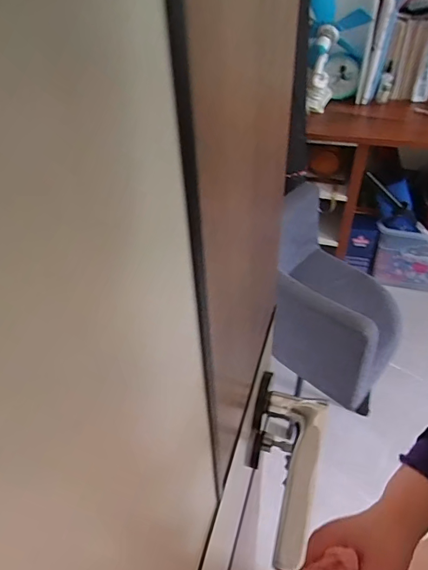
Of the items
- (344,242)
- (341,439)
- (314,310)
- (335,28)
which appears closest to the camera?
(314,310)

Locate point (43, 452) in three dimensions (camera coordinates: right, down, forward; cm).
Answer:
(-25.3, 24.8, 62.1)

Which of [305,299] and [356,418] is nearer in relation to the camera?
[305,299]

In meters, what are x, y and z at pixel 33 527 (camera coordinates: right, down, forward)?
(-0.255, 0.341, 0.593)

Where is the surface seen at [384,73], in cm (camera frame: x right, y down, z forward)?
(53.4, -66.3, 129.2)

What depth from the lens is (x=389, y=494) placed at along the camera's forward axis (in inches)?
15.75

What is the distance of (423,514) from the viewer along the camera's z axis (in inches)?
14.64

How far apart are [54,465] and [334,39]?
133.2cm

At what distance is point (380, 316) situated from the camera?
1.145 m

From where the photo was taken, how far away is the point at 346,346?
0.887m

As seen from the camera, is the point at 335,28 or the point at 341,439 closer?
the point at 335,28

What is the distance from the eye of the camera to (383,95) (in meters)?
1.364

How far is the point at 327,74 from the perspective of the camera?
1350mm

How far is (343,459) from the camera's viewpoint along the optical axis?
1.379m

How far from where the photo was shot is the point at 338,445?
139.4 cm

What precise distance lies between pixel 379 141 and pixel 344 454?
1005 mm

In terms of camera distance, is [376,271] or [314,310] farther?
[376,271]

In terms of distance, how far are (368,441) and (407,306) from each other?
64.8cm

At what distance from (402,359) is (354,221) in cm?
52.8

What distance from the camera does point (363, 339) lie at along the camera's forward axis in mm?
868

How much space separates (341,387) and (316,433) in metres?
0.469

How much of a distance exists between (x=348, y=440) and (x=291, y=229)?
28.96 inches

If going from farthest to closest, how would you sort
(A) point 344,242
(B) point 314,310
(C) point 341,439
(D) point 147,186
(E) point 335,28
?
1. (A) point 344,242
2. (C) point 341,439
3. (E) point 335,28
4. (B) point 314,310
5. (D) point 147,186
